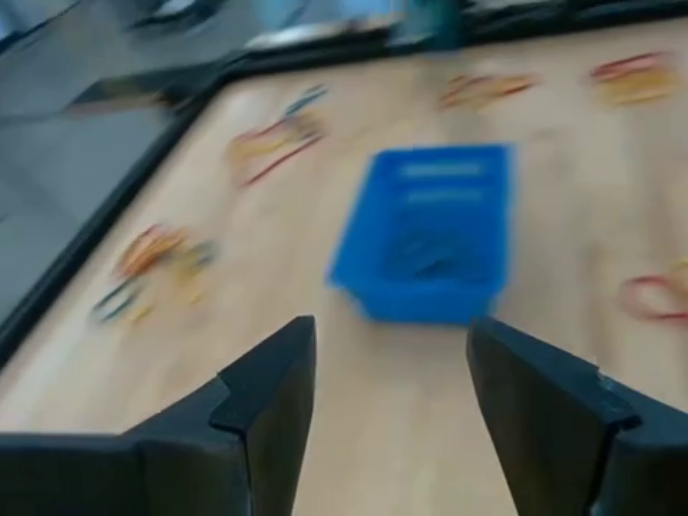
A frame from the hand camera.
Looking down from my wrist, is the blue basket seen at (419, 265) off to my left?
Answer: No.
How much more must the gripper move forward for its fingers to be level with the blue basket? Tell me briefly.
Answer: About 10.1 inches along the axis.
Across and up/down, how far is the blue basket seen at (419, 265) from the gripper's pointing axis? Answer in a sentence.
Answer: The gripper should go 1.8 inches to the right and 3.0 inches down.
